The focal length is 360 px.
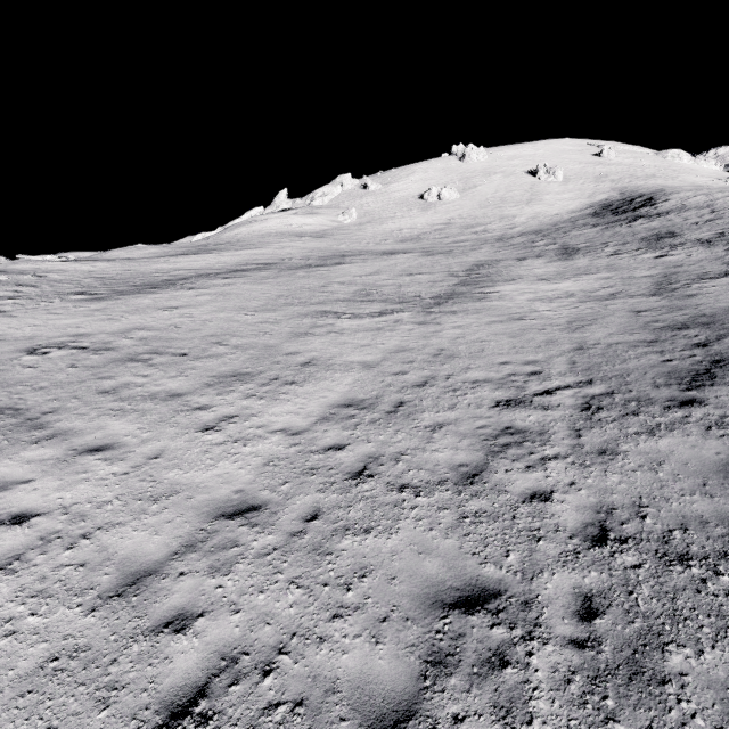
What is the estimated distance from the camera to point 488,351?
12602mm

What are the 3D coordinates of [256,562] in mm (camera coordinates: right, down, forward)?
(-1651, 3031, 5590)

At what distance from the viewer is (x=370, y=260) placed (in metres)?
33.1

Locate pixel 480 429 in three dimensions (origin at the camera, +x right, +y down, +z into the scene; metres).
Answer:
(2.65, 1.50, 8.37)

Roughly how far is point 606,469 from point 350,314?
41.2ft

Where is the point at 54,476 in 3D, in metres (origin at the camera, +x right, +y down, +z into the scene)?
(-6.40, 2.31, 7.51)

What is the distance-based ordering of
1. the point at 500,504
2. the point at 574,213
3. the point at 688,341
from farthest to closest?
the point at 574,213 > the point at 688,341 > the point at 500,504

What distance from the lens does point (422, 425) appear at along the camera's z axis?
8727 mm

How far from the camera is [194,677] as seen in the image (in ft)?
13.9

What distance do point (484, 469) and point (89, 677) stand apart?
21.2 feet

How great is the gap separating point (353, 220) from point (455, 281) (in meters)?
50.4

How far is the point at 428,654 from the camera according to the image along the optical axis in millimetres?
4254

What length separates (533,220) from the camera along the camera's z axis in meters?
57.2

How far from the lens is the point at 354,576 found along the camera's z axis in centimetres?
524

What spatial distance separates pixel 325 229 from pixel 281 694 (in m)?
64.1

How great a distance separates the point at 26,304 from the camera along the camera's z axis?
2022 cm

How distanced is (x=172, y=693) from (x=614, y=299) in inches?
780

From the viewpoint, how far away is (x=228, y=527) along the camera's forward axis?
6.26 metres

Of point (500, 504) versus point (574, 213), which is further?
point (574, 213)

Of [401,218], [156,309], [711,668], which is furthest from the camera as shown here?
[401,218]

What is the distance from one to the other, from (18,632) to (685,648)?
322 inches

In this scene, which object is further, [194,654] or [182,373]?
[182,373]

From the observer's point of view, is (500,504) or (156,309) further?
(156,309)
